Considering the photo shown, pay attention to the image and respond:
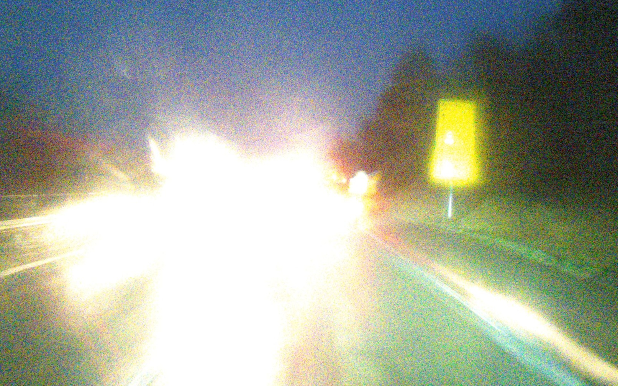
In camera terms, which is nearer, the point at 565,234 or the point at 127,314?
the point at 127,314

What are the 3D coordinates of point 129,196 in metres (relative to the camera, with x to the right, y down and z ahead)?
(-22.66, 0.37, 79.01)

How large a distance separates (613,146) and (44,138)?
32459 mm

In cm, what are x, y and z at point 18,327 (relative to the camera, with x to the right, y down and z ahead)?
(-317, 140, 689)

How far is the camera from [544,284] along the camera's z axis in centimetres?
955

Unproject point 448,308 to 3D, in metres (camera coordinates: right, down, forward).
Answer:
(1.83, 1.45, 8.08)

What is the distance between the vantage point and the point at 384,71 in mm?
28743

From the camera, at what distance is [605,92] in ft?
68.8

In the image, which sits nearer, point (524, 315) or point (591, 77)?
point (524, 315)

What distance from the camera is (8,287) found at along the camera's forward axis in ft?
31.2

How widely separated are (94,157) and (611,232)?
966 inches

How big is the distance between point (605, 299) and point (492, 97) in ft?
69.6

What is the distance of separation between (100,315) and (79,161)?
83.3 feet

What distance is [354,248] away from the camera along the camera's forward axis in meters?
16.7

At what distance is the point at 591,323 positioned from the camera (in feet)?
21.8

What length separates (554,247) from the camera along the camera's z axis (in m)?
17.0

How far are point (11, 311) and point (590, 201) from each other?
16.8m

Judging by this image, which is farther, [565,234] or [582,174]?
[582,174]

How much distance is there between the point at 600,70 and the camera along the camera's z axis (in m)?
21.0

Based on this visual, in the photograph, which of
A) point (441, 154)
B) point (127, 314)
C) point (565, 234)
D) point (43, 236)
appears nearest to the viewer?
point (127, 314)

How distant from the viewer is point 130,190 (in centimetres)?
7877

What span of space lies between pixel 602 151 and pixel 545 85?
19.6ft

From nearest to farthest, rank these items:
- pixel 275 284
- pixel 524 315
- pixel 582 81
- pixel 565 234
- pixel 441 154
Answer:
pixel 524 315 < pixel 275 284 < pixel 565 234 < pixel 582 81 < pixel 441 154
